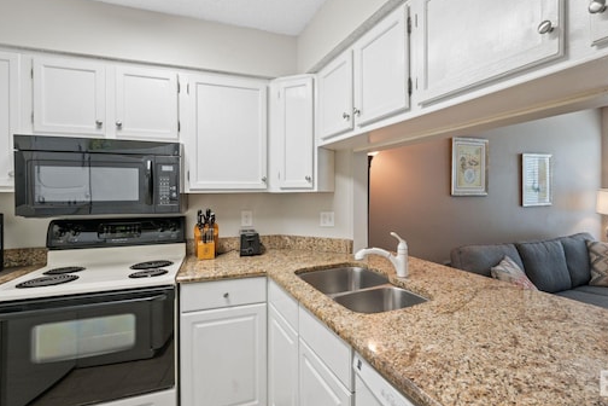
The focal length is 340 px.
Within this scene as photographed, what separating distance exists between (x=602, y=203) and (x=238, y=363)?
4484 millimetres

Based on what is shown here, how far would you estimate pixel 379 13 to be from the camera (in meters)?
1.51

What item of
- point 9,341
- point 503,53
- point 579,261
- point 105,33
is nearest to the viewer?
point 503,53

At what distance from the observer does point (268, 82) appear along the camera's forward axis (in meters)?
2.43

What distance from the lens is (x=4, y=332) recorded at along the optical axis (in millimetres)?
1684

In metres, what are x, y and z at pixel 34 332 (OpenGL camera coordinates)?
(-1.24, -0.60, -1.71)

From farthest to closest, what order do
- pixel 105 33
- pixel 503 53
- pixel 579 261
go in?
1. pixel 579 261
2. pixel 105 33
3. pixel 503 53

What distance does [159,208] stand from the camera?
2185 millimetres

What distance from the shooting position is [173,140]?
2.27 meters

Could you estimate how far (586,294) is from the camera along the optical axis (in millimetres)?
3056

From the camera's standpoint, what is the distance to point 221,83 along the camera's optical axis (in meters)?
2.34

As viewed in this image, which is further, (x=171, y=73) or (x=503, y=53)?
(x=171, y=73)

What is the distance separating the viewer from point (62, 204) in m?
2.05

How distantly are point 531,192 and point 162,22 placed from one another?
13.2 ft

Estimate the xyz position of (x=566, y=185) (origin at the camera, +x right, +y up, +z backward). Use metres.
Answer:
(3.36, 0.22, -3.98)

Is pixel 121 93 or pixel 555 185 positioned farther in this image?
pixel 555 185

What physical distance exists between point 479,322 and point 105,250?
220 centimetres

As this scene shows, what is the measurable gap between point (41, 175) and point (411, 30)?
6.86 ft

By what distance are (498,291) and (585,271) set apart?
9.64 feet

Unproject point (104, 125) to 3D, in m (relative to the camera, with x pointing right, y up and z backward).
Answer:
(-1.21, 0.48, -2.16)

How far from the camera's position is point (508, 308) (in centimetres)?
121

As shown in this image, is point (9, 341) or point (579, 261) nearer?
point (9, 341)

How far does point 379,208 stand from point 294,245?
86 centimetres
